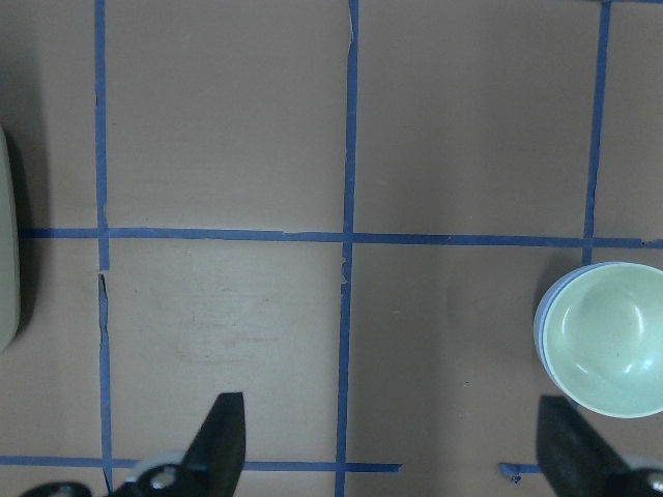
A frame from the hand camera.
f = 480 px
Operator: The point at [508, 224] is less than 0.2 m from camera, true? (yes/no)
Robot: No.
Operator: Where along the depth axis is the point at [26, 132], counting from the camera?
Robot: Around 0.467 m.
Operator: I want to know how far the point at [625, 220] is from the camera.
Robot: Its depth is about 0.481 m.
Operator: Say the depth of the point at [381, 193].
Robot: Roughly 0.475 m.
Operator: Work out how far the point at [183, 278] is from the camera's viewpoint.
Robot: About 0.481 m.
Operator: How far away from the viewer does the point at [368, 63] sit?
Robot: 0.463 m, roughly.
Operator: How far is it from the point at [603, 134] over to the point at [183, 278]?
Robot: Around 0.439 m, point to point.
